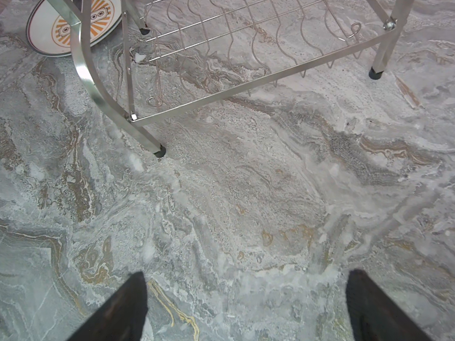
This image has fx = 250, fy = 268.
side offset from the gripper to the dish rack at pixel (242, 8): Left by 0.3 in
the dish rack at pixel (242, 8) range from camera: 17.0 in
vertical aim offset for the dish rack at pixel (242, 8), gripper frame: Up by 3.5 in
